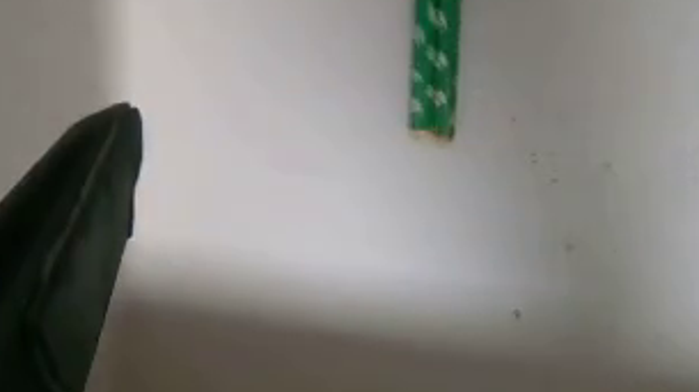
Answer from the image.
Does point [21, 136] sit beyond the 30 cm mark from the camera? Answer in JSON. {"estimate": false}
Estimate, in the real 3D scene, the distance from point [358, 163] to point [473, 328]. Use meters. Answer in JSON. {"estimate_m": 0.073}
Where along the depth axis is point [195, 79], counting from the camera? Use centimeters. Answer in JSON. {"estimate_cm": 25.0}
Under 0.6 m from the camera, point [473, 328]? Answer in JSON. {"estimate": true}
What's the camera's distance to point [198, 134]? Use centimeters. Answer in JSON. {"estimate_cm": 25.8}
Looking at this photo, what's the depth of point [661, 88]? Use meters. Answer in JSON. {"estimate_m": 0.228}
